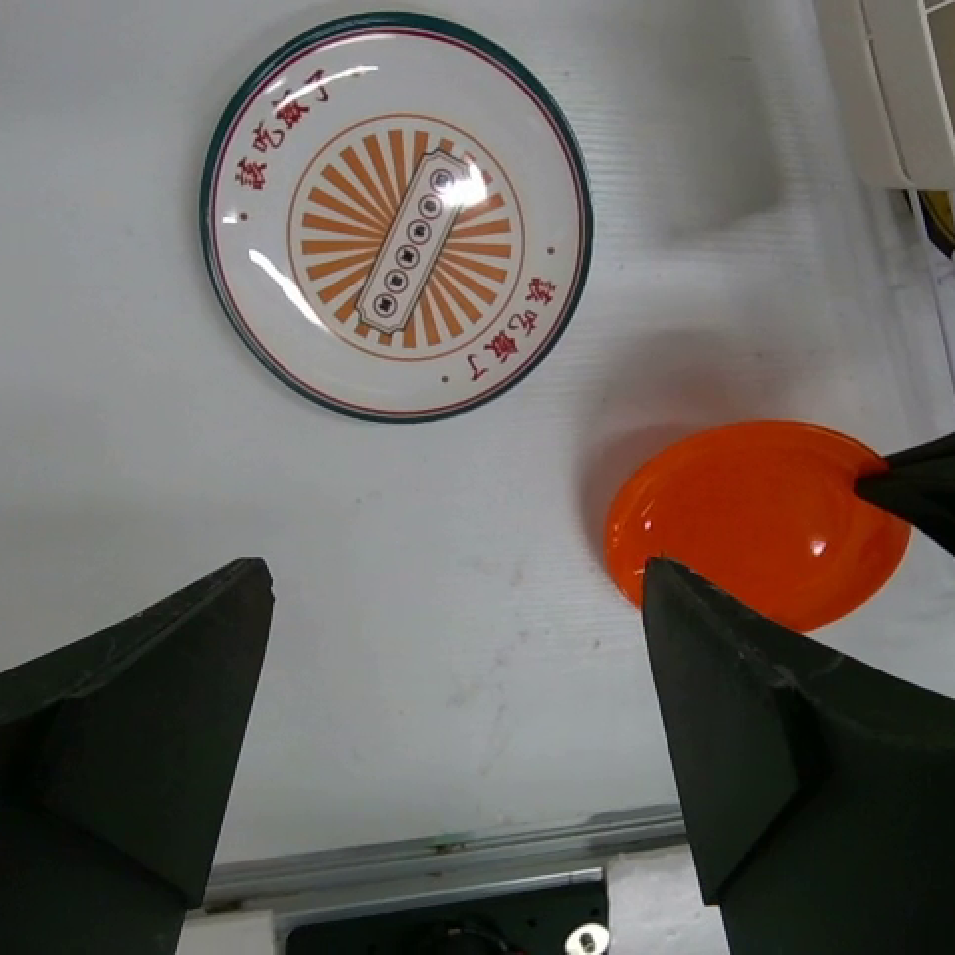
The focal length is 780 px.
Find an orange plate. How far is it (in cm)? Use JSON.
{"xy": [747, 502], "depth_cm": 40.1}
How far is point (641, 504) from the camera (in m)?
0.395
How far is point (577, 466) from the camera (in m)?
0.416
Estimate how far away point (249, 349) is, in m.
0.354
